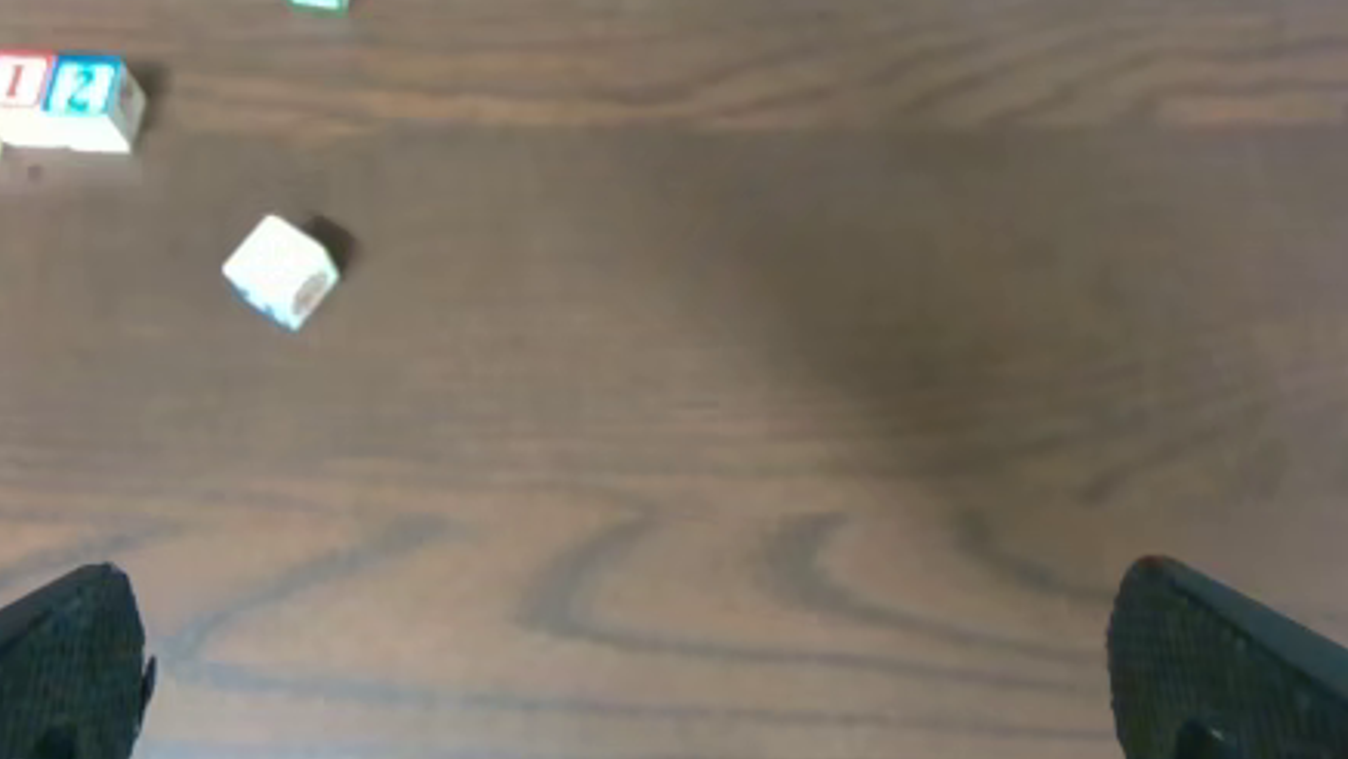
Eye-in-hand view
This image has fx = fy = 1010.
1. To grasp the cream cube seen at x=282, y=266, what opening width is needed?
~3.7 centimetres
